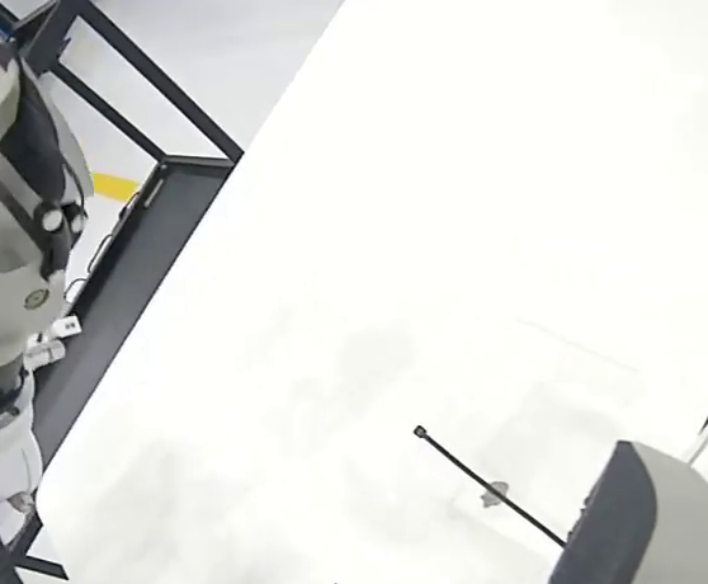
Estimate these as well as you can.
How far does the camera sit from the point at (506,376) in cm? Return JSON. -> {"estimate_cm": 30.9}
what depth is the point at (477,300) at
Report lengths in cm. Return JSON. -> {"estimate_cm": 34.4}
Verify: the point at (289,64) has smaller depth from the camera than the point at (652,114). Return JSON. -> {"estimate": false}
Distance from the point at (506,376) to the point at (681,264) in cm? Return JSON. -> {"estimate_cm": 9.2}
